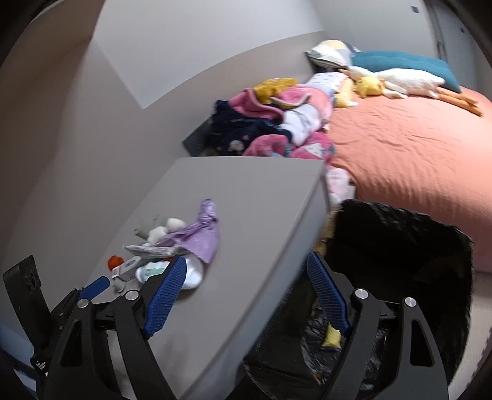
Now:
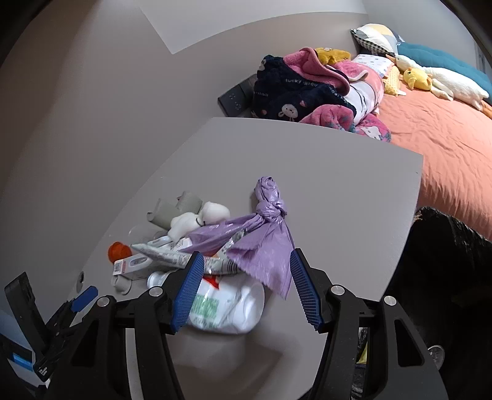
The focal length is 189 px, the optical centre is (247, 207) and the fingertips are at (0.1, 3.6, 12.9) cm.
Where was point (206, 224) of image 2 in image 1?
[170, 232]
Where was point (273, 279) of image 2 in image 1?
[205, 255]
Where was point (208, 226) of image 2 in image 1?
[171, 233]
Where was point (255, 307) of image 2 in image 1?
[196, 272]
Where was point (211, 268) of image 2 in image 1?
[170, 252]
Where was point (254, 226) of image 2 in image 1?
[196, 228]
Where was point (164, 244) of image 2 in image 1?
[145, 247]
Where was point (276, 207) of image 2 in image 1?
[209, 215]
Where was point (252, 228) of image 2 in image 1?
[195, 230]
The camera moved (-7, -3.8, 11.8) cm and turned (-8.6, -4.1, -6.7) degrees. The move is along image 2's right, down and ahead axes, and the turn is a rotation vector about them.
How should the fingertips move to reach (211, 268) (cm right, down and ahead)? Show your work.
Same point in image 1: (170, 252)
Lens distortion: small
Without the rotation = (170, 252) rotated by (8.6, 4.1, 6.7) degrees = (184, 214)
Disparity in y = 214 − 268 = -54 px
Pixels from centre = 214 − 207 = 7 px
Depth = (focal length × move down − pixels from centre × move ahead) ÷ disparity = (189 × (-3.8) − 7 × 11.8) ÷ (-54) = (-718.2 − 82.6) ÷ (-54) = -800.8 ÷ (-54) = 14.8 cm
Right of the camera ≈ -2.9 cm
Down from the camera ≈ 5.1 cm
Offset = (right, down, depth) − fingertips = (-2.9, 5.1, 14.8) − (0.1, 3.6, 12.9) = (-3.0, 1.5, 1.9) cm
Between the fingers? no
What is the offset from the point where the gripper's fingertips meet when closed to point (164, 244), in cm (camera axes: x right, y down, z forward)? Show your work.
Same point in image 1: (145, 247)
Lens distortion: large, but it has little effect on this depth
Without the rotation = (145, 247) rotated by (8.6, 4.1, 6.7) degrees = (161, 207)
Disparity in y = 207 − 244 = -37 px
Pixels from centre = 207 − 207 = 0 px
Depth = (focal length × move down − pixels from centre × move ahead) ÷ disparity = (189 × (-3.8) − 0 × 11.8) ÷ (-37) = (-718.2 − 0) ÷ (-37) = -718.2 ÷ (-37) = 19.4 cm
Right of the camera ≈ -9.2 cm
Down from the camera ≈ 4.2 cm
Offset = (right, down, depth) − fingertips = (-9.2, 4.2, 19.4) − (0.1, 3.6, 12.9) = (-9.3, 0.6, 6.5) cm
Between the fingers? no
